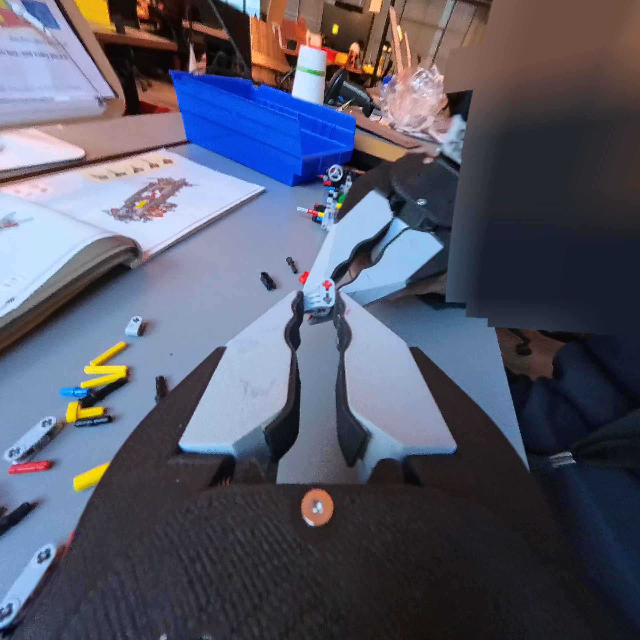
* **viewer distance to pixel (336, 56) (centimetres):** 422.1
* **pixel (365, 619) camera range (centimetres):** 3.8
* **pixel (75, 158) depth from viewpoint (centimetres):** 38.4
* **true distance pixel (75, 158) to pixel (365, 619) (centimetres):** 56.7
